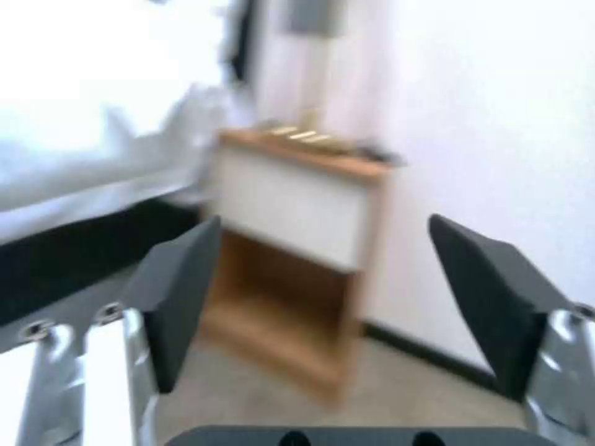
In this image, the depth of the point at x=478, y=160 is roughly 32.2 inches.
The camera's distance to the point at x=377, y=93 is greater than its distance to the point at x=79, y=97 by 17.3 inches.
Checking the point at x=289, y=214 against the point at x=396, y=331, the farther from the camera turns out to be the point at x=396, y=331.
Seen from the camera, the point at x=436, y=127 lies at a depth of 33.1 inches.
